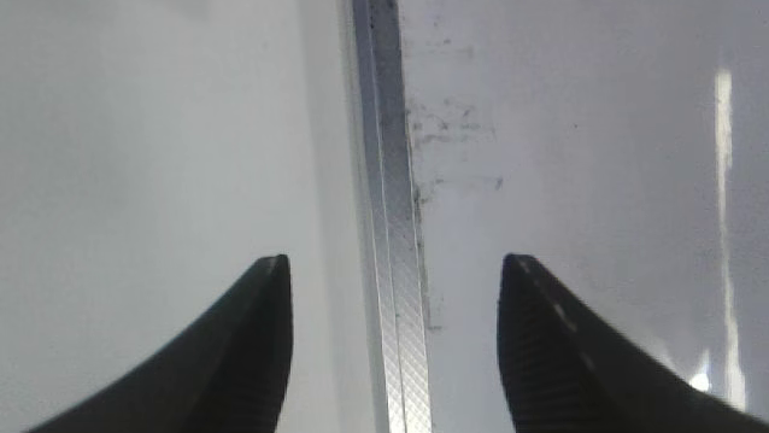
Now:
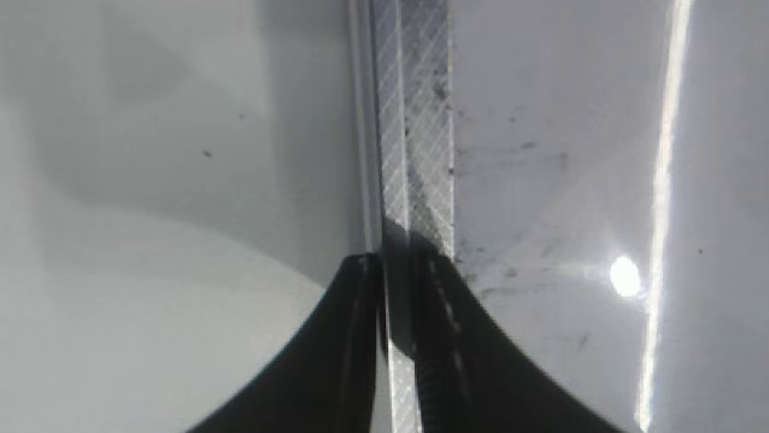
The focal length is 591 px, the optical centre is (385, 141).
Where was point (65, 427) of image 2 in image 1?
[178, 208]
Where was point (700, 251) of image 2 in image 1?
[574, 123]
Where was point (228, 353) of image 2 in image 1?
[273, 172]
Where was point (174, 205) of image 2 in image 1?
[246, 73]
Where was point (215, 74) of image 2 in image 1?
out of view
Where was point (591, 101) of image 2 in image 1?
[483, 17]
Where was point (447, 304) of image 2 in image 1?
on the gripper
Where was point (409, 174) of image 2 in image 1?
[376, 54]
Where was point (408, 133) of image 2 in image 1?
[373, 27]
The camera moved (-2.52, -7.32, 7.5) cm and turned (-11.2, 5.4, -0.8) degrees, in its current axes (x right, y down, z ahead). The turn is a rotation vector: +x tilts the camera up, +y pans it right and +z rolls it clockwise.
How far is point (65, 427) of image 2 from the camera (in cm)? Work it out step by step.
In image 1: (178, 208)
Lens distortion: small
Without the rotation = (178, 208) rotated by (11.2, -5.4, 0.8) degrees = (113, 89)
Parallax in y = 89 - 427 = -338 px
Pixels from centre = 89 - 141 = -52 px
Depth = (focal length × move down - pixels from centre × move ahead) / parallax = (591 × (-7.32) - (-52) × 7.5) / (-338) = (-4326.12 - (-390)) / (-338) = -3936.12 / (-338) = 11.6 cm
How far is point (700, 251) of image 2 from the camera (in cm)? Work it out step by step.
In image 1: (574, 123)
Lens distortion: small
Without the rotation = (574, 123) rotated by (11.2, -5.4, 0.8) degrees = (519, 9)
Parallax in y = 9 - 251 = -242 px
Pixels from centre = 9 - 141 = -132 px
Depth = (focal length × move down - pixels from centre × move ahead) / parallax = (591 × (-7.32) - (-132) × 7.5) / (-242) = (-4326.12 - (-990)) / (-242) = -3336.12 / (-242) = 13.8 cm
